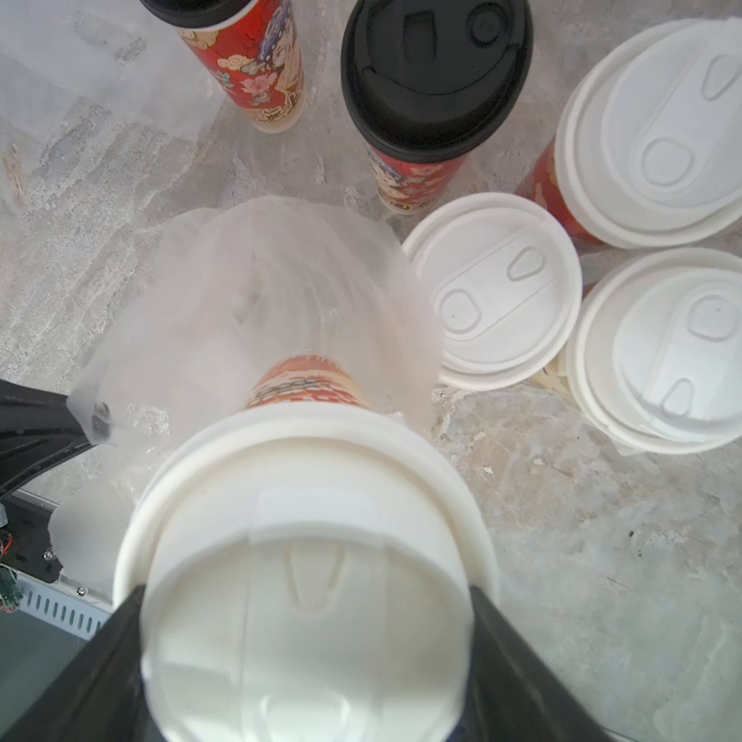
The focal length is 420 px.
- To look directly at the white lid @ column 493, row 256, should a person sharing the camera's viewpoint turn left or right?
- Right
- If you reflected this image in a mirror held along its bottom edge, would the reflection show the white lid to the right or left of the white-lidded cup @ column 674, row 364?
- Left
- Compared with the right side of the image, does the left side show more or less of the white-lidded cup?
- Less
